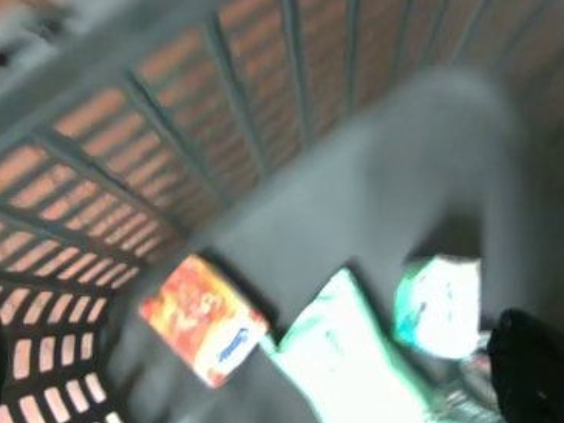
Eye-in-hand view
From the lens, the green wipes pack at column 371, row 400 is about 0.301 metres away.
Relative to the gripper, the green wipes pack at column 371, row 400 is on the right.
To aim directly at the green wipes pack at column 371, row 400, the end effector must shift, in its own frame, down.
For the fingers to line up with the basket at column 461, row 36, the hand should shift 0.149 metres right.
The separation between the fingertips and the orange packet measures 0.244 metres.
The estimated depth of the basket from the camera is 0.343 metres.
